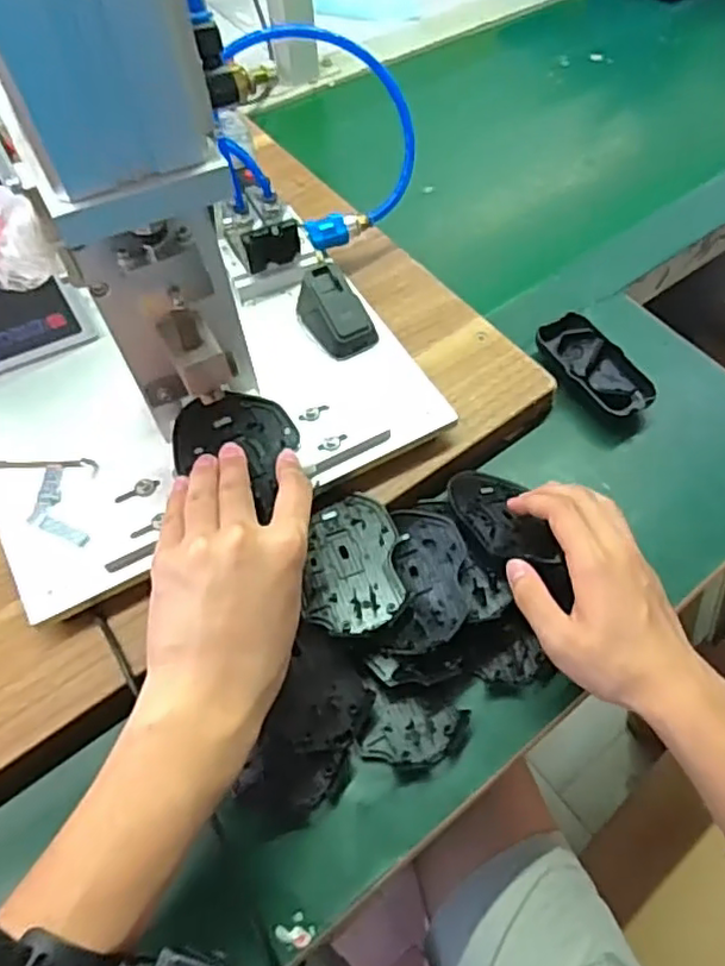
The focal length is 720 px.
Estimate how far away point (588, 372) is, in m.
0.59
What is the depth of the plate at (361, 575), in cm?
47.8
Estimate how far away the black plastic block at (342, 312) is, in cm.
54.4
